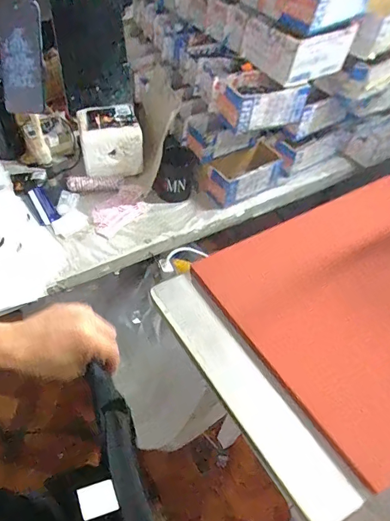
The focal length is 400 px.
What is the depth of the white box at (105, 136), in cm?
95.6
